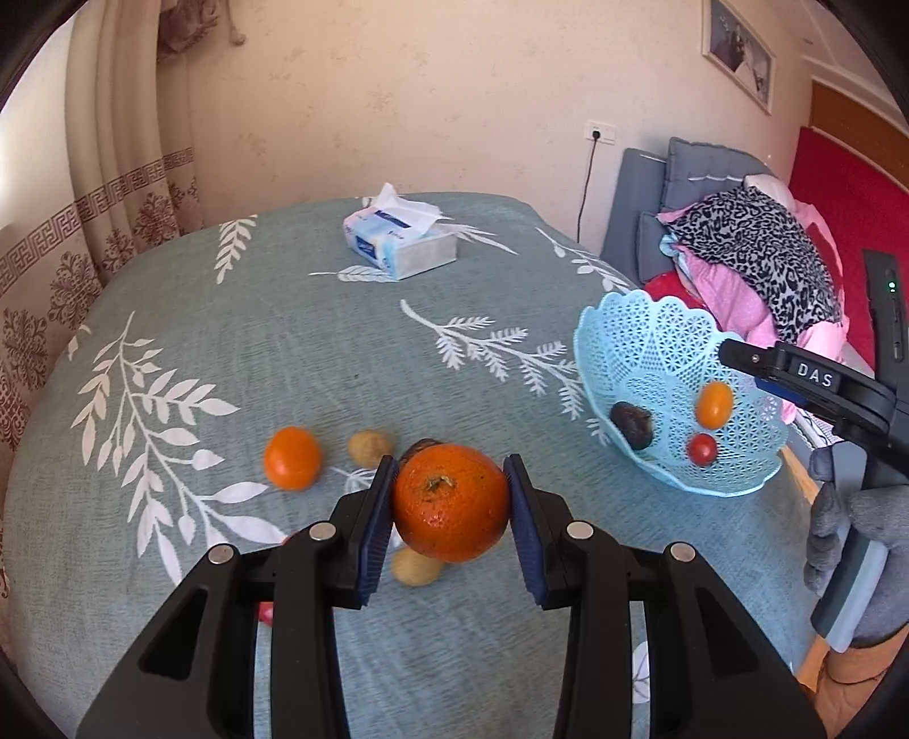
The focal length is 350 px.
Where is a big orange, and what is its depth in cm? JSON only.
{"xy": [448, 508], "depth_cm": 9.1}
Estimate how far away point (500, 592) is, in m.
0.170
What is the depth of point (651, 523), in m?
0.200
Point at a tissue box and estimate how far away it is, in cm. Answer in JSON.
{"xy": [397, 244], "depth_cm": 35.8}
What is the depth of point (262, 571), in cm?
6.3
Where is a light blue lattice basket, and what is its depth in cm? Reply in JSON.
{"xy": [647, 318], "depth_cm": 30.9}
